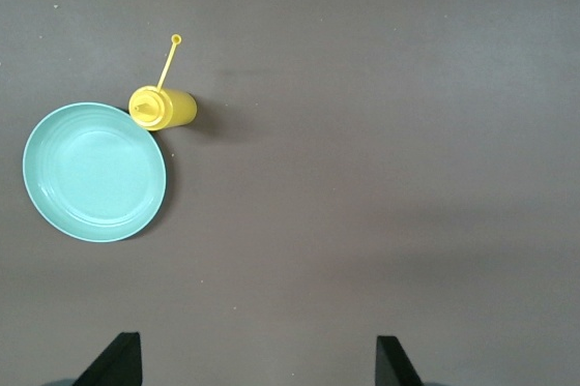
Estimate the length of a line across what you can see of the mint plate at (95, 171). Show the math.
Actual size ≈ 20.1 cm
Edge pixels: (37, 124), (150, 222)
Size in pixels = sqrt((150 - 37)^2 + (222 - 124)^2) = 150 px
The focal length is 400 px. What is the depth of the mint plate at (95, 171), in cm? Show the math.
Distance from the camera = focal length * actual size / size in pixels = 400 * 20.1 / 150 = 53.6 cm
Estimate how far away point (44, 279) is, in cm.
61.5
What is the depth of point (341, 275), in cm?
62.6
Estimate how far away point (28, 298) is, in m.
0.621
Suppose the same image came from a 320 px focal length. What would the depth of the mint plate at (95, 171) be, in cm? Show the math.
Distance from the camera = focal length * actual size / size in pixels = 320 * 20.1 / 150 = 42.9 cm
